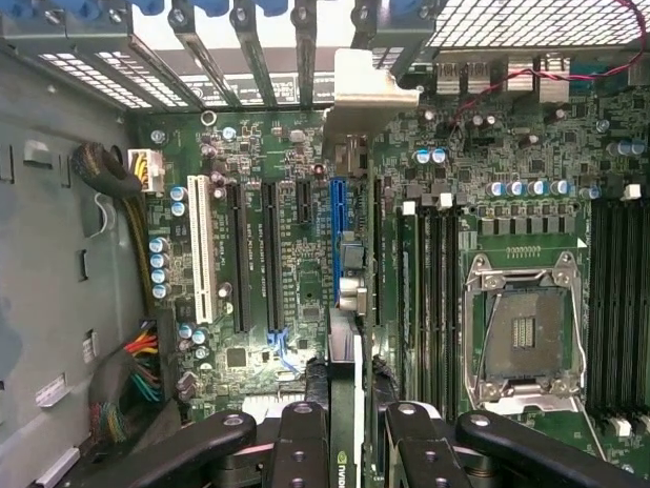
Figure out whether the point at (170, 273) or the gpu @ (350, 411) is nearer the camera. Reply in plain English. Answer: The gpu @ (350, 411), by the look of it.
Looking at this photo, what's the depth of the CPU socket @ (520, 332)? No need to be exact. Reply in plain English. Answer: The camera is 0.26 m from the CPU socket @ (520, 332).
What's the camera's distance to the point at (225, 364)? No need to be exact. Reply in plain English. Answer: The depth is 0.26 m.
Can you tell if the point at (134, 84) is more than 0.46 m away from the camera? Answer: no
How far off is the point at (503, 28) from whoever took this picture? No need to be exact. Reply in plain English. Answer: That's 0.19 m.
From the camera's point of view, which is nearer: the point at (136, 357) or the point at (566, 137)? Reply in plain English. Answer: The point at (136, 357), by the look of it.
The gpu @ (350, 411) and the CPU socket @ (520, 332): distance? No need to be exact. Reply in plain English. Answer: ~0.18 m
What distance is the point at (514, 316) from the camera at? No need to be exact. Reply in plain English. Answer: About 0.26 m from the camera.
